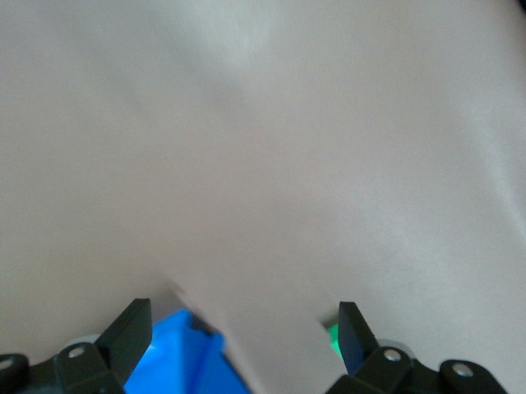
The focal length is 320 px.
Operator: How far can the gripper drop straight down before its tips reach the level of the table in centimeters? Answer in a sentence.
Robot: To bring its tips level with the table, the hand must descend 26.6 cm.
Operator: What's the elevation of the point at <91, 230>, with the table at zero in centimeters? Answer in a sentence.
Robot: Measured up from the table, the point at <91, 230> is at 0.0 cm.
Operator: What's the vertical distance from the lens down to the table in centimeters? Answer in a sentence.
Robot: The lens's height over the table is 41.0 cm.
